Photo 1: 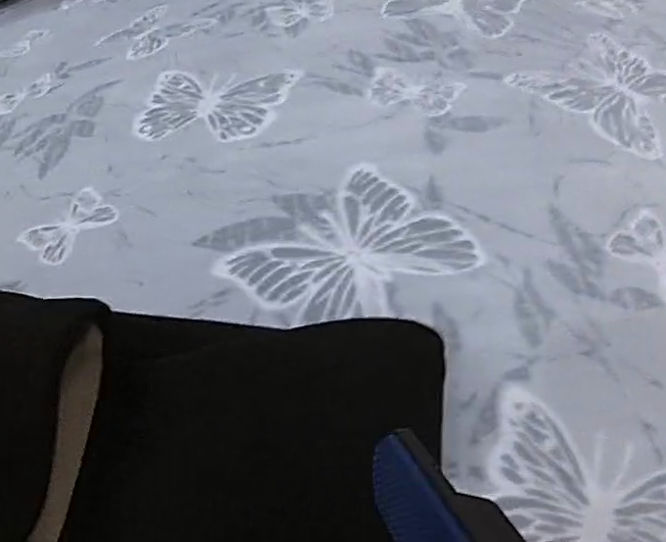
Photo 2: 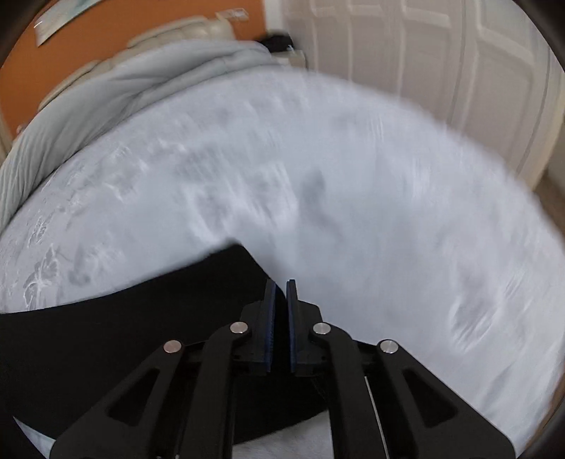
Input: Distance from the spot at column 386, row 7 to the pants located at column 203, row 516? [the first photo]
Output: 489 millimeters
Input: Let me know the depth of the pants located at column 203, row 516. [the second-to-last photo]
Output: 207 millimeters
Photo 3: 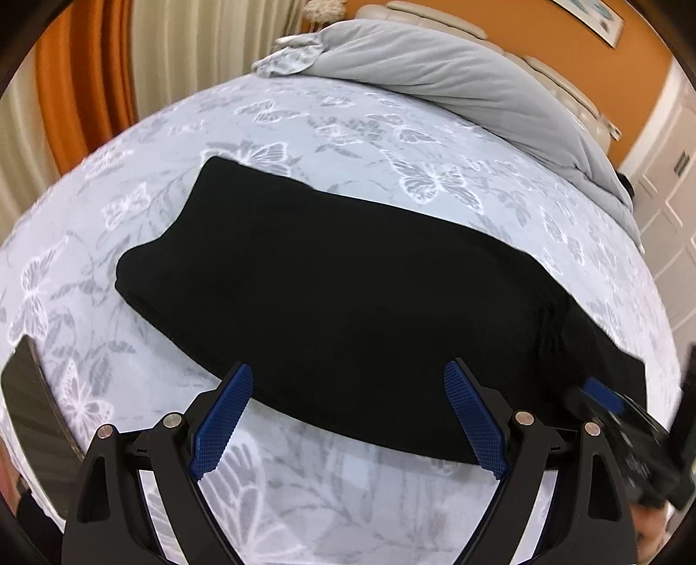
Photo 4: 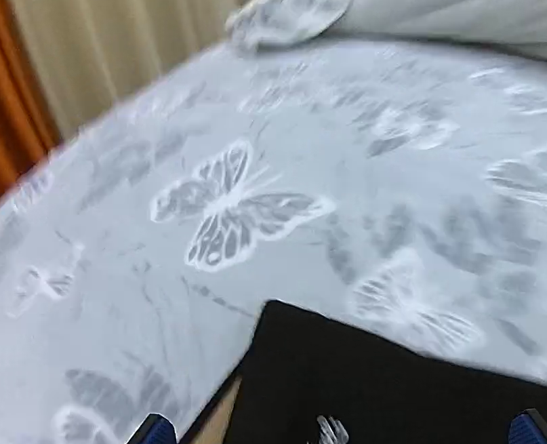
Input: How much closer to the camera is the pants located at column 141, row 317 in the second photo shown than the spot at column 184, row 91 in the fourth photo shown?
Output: 355 millimeters
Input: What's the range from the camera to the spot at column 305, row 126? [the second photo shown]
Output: 296 millimeters
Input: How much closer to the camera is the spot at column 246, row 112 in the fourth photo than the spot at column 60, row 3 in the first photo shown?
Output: 305 millimeters
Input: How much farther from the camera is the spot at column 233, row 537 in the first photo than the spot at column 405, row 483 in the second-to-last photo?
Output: 59 millimeters
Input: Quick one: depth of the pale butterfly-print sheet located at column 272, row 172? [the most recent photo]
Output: 322 millimeters
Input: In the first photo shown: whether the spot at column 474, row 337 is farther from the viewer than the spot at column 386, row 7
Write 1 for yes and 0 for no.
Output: 0
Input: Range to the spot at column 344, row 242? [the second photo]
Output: 160 millimeters
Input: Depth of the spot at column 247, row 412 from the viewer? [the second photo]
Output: 87 millimeters
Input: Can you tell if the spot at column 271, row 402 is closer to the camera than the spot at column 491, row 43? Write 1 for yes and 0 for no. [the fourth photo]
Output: 1
